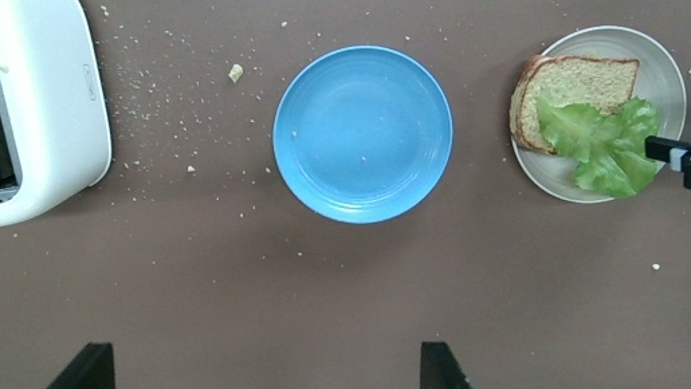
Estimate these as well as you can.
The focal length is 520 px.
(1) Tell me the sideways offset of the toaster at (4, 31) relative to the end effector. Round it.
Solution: Something like 23 centimetres to the left.
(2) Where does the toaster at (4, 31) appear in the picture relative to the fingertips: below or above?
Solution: In the picture, the toaster at (4, 31) is above the fingertips.
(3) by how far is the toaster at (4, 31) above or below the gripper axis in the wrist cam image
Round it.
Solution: You need 14 centimetres up.
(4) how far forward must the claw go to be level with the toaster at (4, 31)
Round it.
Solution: The toaster at (4, 31) is 26 centimetres ahead.
